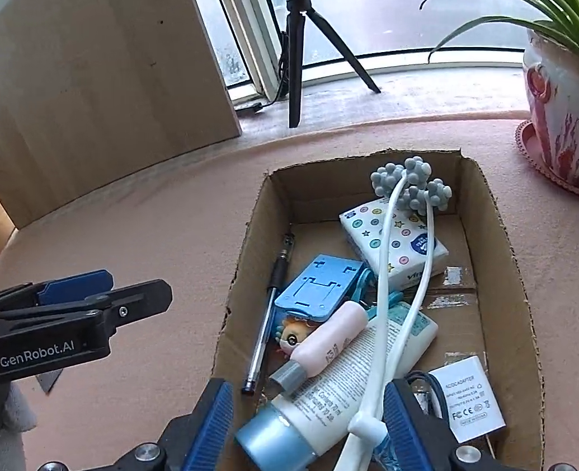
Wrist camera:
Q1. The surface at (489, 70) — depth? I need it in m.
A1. The range from the camera to the surface at (489, 70) is 0.484 m.

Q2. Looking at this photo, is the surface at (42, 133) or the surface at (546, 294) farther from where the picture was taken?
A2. As for the surface at (42, 133) and the surface at (546, 294), the farther away is the surface at (42, 133).

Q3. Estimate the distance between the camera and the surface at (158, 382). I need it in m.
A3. The camera is separated from the surface at (158, 382) by 0.255 m.

